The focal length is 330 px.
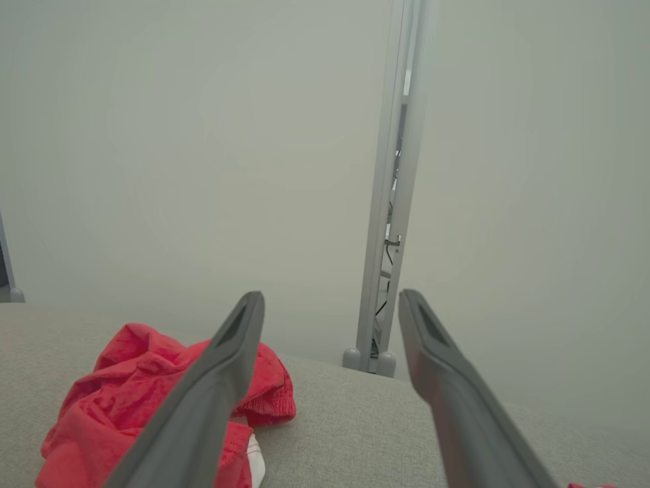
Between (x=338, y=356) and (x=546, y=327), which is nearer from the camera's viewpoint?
(x=546, y=327)

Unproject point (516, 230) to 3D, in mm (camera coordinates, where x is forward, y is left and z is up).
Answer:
(582, -335, 23)

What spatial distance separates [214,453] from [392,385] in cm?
35.2

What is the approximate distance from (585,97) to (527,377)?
496mm

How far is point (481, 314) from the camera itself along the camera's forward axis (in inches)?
24.34

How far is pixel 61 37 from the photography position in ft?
2.320

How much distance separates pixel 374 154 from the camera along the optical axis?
0.619 metres

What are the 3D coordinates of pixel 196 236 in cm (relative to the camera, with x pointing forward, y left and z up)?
(72.1, 27.8, 1.5)

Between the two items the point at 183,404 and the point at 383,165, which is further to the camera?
the point at 383,165

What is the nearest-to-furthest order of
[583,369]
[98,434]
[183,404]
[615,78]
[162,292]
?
[183,404]
[98,434]
[615,78]
[583,369]
[162,292]

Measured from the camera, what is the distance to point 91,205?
2.504 feet

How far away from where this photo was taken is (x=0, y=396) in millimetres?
304

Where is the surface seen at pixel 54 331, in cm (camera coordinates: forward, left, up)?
(44.9, 37.7, -12.2)

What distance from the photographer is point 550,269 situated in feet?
1.898

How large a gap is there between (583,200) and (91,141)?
967 millimetres

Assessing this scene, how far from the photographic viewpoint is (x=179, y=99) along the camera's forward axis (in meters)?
0.678

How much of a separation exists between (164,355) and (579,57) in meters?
0.696

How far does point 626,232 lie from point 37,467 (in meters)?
0.808

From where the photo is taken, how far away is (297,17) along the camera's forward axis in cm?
60.9

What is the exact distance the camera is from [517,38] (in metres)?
0.542

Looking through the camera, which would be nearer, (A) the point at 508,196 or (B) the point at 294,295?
(A) the point at 508,196

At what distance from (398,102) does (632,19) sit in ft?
1.195

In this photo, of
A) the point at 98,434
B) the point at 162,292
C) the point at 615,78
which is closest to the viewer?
the point at 98,434
